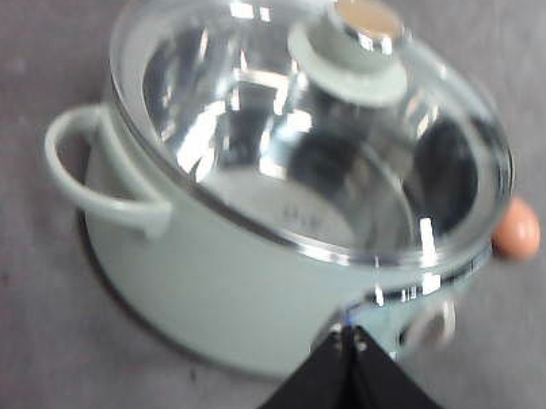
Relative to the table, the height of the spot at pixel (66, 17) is 0.000 meters.
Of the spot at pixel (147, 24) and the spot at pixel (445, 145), the spot at pixel (445, 145) is lower.
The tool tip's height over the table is 0.232 meters.
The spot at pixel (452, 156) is 0.105 meters above the table.
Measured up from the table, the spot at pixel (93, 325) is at 0.000 meters.
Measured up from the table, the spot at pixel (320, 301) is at 0.109 meters.
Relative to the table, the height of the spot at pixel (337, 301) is 0.111 meters.
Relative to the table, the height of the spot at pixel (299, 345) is 0.068 meters.
